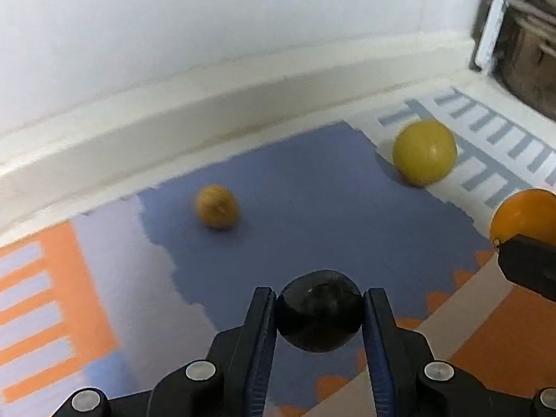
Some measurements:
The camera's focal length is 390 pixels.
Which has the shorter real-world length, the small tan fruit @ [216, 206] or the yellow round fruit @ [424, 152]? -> The small tan fruit.
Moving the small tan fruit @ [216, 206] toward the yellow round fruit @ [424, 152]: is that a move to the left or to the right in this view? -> Right.
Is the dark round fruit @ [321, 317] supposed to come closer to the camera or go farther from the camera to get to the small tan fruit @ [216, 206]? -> Farther.
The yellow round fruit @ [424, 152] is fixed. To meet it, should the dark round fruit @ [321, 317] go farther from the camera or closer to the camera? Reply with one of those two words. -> Farther.
